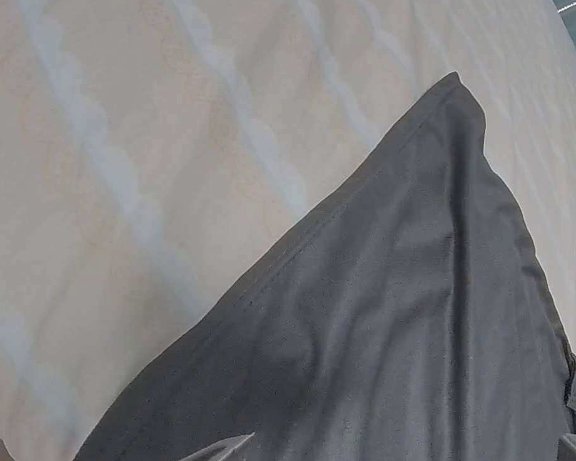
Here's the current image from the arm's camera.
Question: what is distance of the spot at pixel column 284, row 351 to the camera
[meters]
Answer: around 0.156m

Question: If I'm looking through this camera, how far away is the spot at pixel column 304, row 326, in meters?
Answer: around 0.163m

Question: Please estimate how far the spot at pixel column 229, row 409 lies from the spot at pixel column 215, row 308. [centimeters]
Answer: around 4.7cm

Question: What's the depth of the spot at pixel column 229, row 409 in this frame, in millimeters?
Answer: around 141mm

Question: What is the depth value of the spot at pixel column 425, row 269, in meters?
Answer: around 0.211m

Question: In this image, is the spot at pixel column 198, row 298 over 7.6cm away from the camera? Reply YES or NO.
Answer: YES

